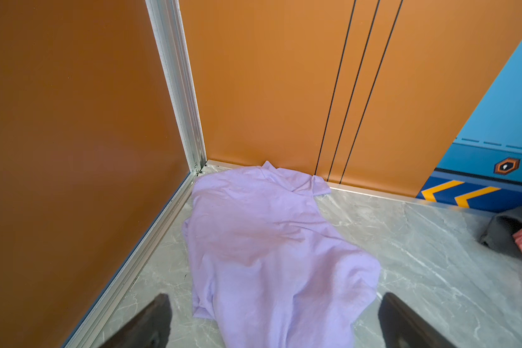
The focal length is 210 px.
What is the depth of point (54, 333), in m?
0.312
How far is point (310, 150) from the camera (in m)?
0.549
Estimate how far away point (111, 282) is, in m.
0.387
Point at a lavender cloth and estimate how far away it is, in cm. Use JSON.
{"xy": [285, 281], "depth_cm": 31.3}
